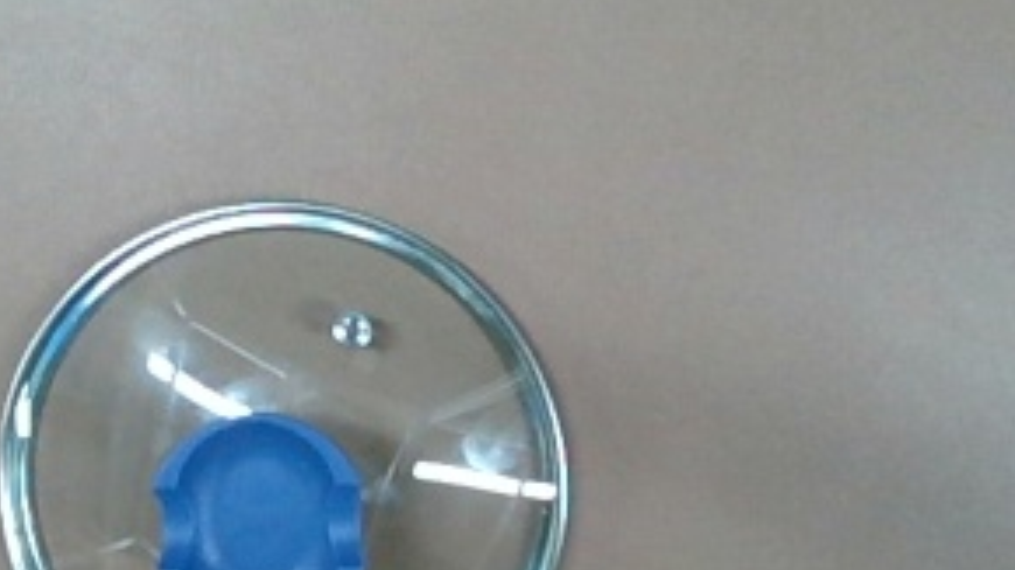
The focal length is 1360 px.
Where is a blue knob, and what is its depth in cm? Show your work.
Position in the image: (257, 491)
Opposite edges: (161, 531), (360, 522)
Size in the image = √((360 − 161)² + (531 − 522)²) = 199 px
True size ≈ 5.3 cm
Depth = focal length × true size ÷ size in the image = 1360 × 5.3 ÷ 199 = 36.2 cm
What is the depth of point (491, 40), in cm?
39.4
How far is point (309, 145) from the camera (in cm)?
40.0
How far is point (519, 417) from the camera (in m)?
0.406
